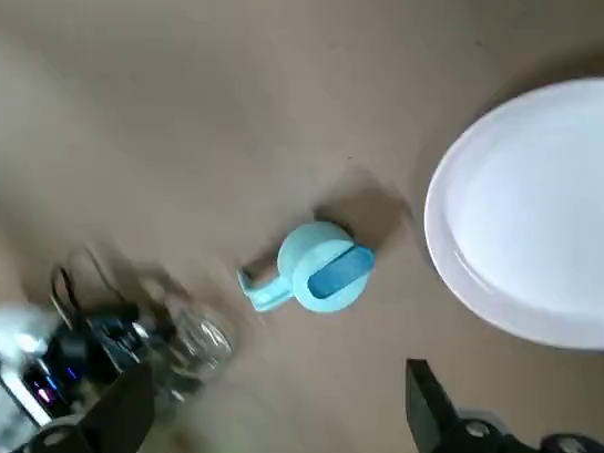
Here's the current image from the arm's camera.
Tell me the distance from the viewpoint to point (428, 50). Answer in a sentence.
Seen from the camera, point (428, 50) lies at a depth of 0.265 m.

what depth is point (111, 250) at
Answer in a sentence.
By my estimate, point (111, 250) is 0.499 m from the camera.

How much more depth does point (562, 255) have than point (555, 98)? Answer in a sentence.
With point (555, 98) set to zero depth, point (562, 255) sits at 0.049 m.

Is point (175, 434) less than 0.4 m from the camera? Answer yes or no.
no

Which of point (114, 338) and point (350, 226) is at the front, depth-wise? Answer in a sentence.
Measured from the camera, the closer of point (114, 338) and point (350, 226) is point (350, 226).

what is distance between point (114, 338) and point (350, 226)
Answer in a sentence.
The direct distance between point (114, 338) and point (350, 226) works out to 0.302 m.

